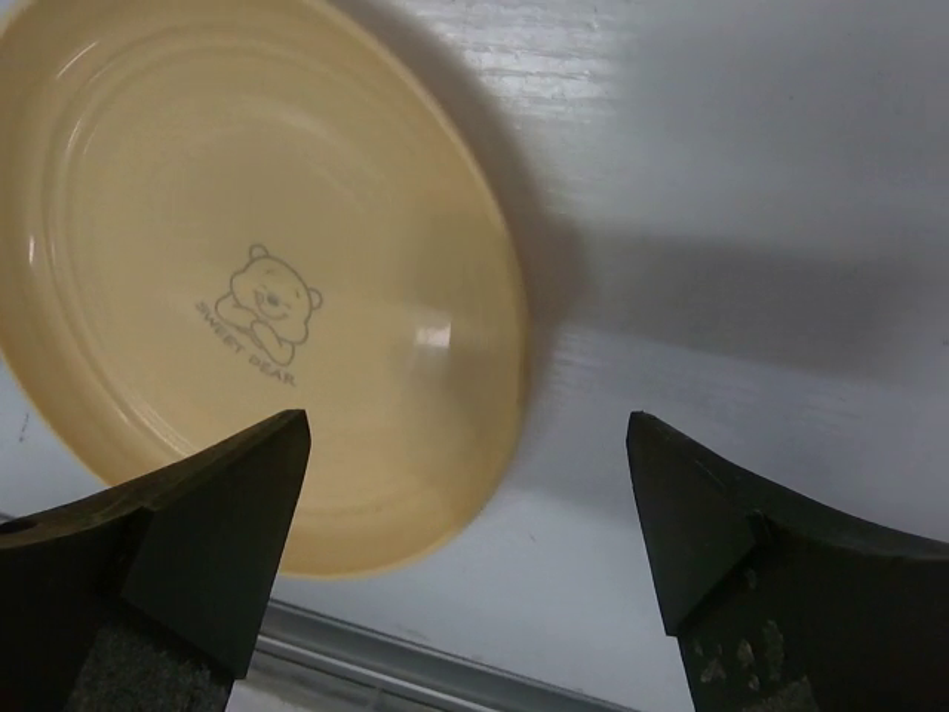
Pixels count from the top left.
is the gripper right of the yellow plate at pixel (252, 226)
Yes or no?
=> Yes
What is the forward (approach-axis) distance from the jaw tips to the yellow plate at pixel (252, 226)? A rough figure will do.
=> 72 mm
